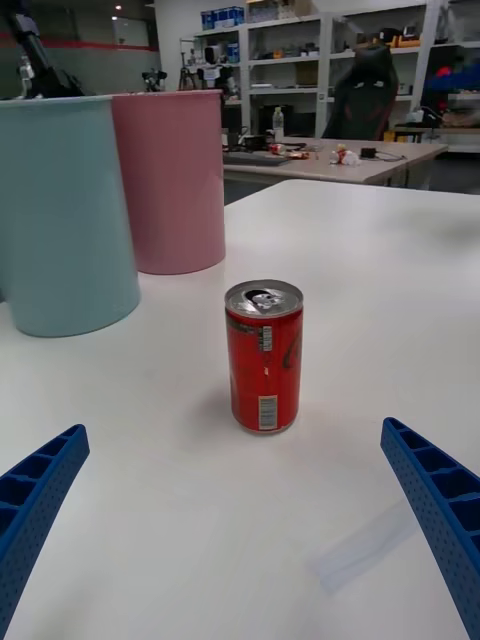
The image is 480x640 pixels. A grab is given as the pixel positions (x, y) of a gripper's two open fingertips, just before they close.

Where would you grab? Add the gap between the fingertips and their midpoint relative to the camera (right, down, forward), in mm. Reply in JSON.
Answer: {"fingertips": [[213, 336], [318, 334]], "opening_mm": 73, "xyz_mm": [19, 9, 276]}

